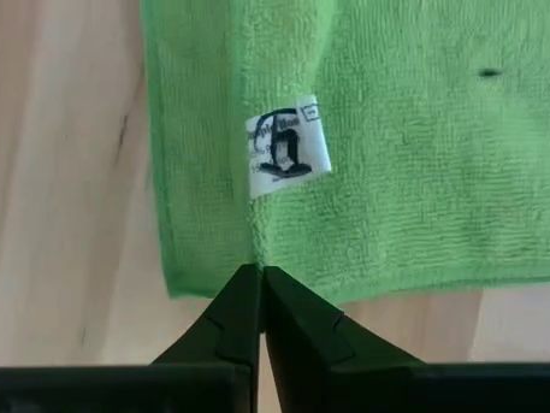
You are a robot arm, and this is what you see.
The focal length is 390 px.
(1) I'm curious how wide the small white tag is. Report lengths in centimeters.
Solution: 2.6 centimetres
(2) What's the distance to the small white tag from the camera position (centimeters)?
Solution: 13.0 centimetres, roughly.
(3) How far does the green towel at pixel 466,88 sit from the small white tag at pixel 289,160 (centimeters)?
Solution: It comes to 6.8 centimetres.
